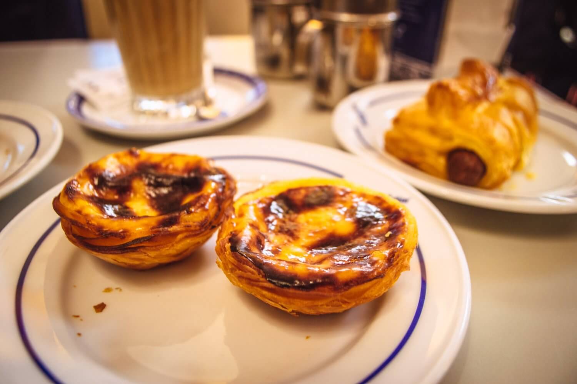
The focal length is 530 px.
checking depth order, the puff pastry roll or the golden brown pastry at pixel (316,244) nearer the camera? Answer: the golden brown pastry
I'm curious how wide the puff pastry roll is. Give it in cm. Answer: 9.1 cm
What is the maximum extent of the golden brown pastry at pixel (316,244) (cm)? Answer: 8.2 cm
